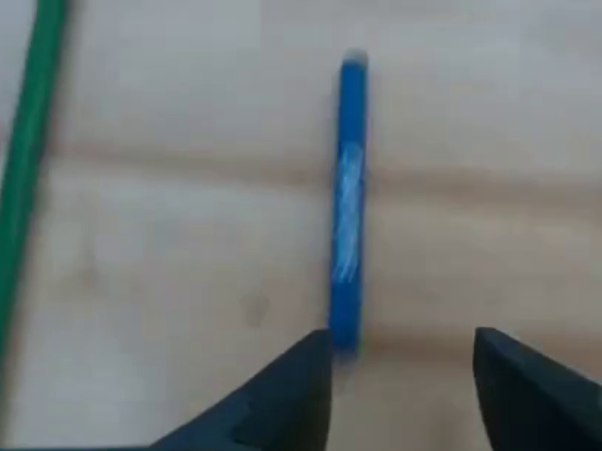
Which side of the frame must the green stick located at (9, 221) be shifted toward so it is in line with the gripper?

right

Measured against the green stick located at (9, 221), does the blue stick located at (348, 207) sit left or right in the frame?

right

